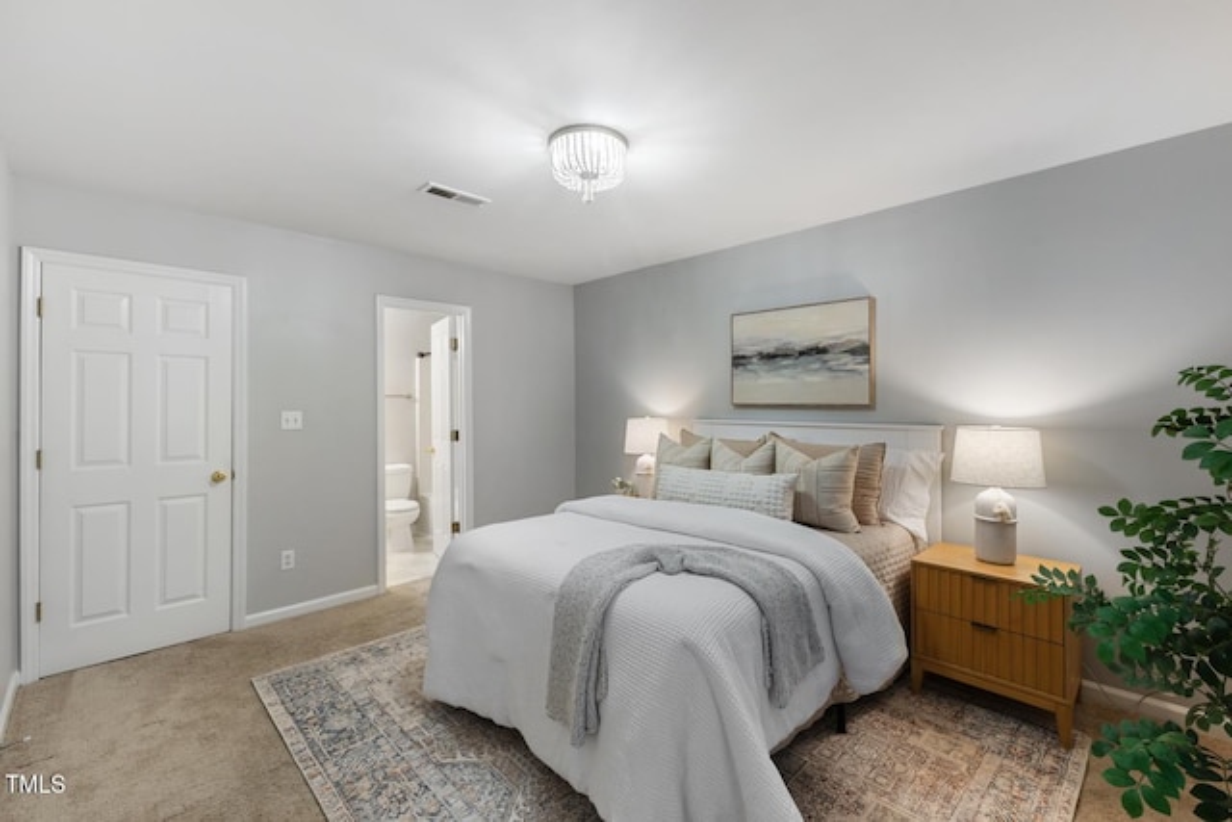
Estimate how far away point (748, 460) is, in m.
3.011
